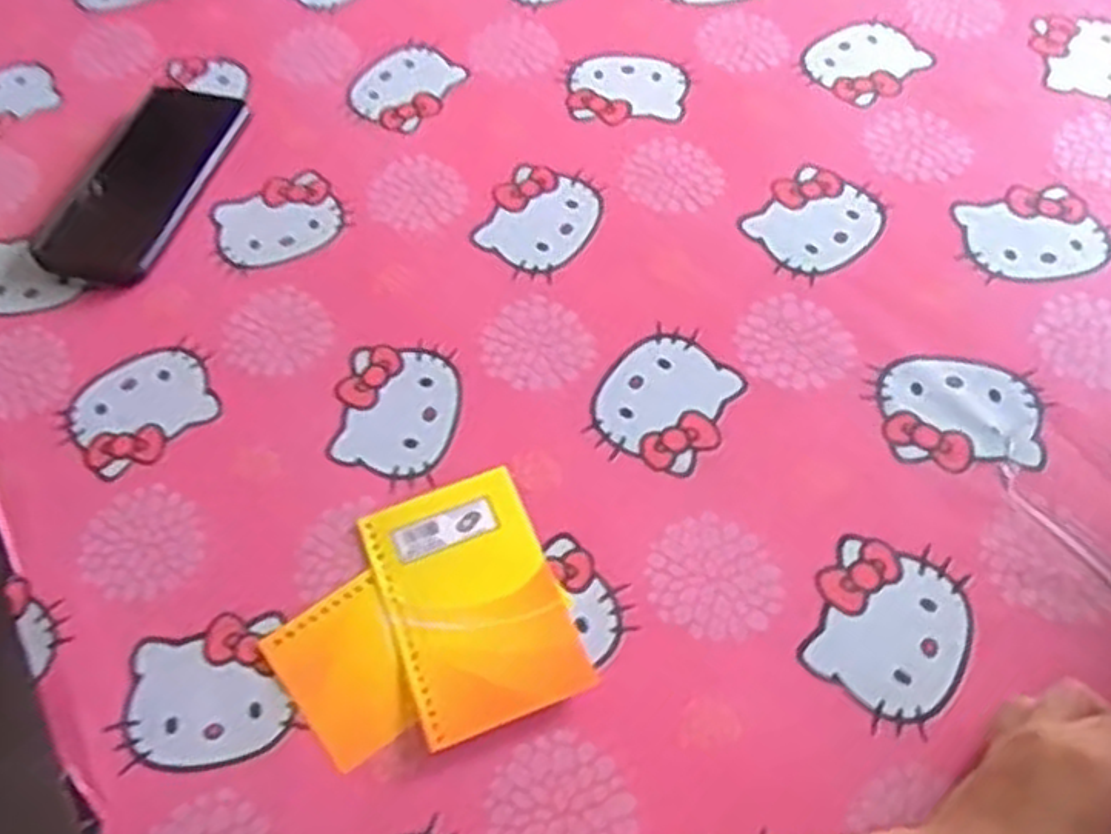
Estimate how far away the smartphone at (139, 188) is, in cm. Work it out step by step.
Edges: (207, 92), (69, 280)
True span parallel to the image plane ≈ 15.1 cm
Span in the image = √((207 - 69)² + (280 - 92)²) = 233 px
Focal length ≈ 1030 px
Depth = focal length · true span / span in the image = 1030 · 15.1 / 233 = 66.8 cm
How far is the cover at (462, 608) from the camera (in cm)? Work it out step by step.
Edges: (426, 493), (514, 722)
True span parallel to the image plane ≈ 11.8 cm
Span in the image = √((514 - 426)² + (722 - 493)²) = 245 px
Depth = focal length · true span / span in the image = 1030 · 11.8 / 245 = 49.6 cm
